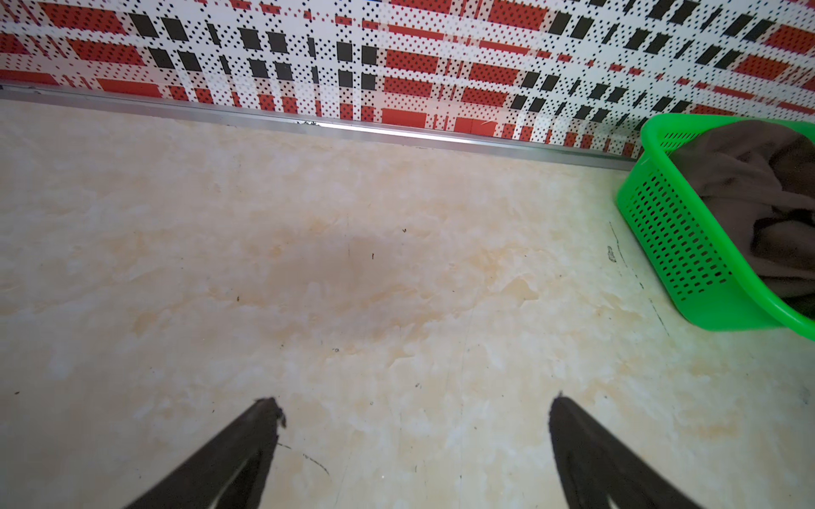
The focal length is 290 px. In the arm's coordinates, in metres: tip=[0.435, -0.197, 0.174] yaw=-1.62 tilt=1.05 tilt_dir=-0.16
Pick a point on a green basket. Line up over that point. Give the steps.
Green basket: pixel (720, 295)
Spot straight below the gripper: (376, 434)
Offset right in the image ≈ 0.329 m
Offset up in the image ≈ 0.108 m
Image right, in the arm's axes = (cos(yaw), sin(yaw)) = (cos(-1.62), sin(-1.62)) = (-0.049, -0.999)
Image up, in the arm's axes = (-sin(yaw), cos(yaw)) = (0.999, -0.049)
Move = offset right × image right + offset up × image up = 0.329 × (-0.049, -0.999) + 0.108 × (0.999, -0.049) = (0.092, -0.334) m
Target = tip + move = (0.435, -0.197) + (0.092, -0.334) = (0.527, -0.531) m
Distance to move = √(0.092² + (-0.334)²) = 0.346 m
Lined up before moving (within 0.02 m)? 0.346 ≥ 0.02, so no
